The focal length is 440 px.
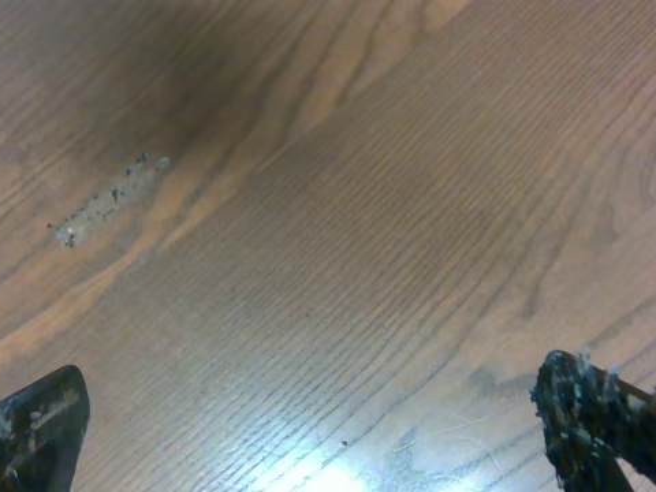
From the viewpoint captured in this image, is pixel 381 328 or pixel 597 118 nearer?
pixel 381 328

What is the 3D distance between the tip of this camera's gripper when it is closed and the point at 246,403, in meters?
0.18

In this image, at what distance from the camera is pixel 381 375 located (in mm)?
274

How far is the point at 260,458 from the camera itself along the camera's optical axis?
0.26m

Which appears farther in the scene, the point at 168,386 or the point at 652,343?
the point at 652,343

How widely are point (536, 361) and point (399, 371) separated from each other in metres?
0.09

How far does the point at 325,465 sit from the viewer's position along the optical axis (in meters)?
0.27

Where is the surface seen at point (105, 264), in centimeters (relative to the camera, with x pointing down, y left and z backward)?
(1.1, 13.5, -26.0)

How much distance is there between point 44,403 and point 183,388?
196 mm

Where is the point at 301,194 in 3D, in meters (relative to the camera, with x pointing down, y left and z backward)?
(-0.032, 0.017, -0.277)

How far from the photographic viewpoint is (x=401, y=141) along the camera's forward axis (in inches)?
11.30

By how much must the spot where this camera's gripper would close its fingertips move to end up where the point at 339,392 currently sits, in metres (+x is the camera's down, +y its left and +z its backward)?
(0.055, -0.013, -0.175)

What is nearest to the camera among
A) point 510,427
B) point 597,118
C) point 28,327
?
point 28,327

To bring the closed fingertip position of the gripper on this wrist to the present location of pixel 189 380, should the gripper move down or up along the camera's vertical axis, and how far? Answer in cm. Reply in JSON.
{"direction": "down", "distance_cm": 4.6}

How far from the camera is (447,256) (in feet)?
0.93

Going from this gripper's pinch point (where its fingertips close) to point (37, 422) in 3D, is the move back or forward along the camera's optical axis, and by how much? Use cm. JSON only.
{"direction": "back", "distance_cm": 2.1}

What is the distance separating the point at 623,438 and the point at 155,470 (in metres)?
0.26

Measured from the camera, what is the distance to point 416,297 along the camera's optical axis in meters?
0.28

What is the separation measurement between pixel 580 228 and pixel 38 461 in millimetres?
310

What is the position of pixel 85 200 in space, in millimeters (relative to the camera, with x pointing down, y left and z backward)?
(-28, 148, -262)

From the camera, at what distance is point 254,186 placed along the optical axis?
27.4 cm

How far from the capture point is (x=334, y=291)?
275mm

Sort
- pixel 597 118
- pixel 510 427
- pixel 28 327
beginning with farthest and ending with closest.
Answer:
pixel 597 118 > pixel 510 427 > pixel 28 327

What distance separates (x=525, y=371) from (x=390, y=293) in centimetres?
9.8

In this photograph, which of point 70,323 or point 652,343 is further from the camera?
point 652,343

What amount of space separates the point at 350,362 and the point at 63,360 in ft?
0.56

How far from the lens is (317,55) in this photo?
11.25 inches
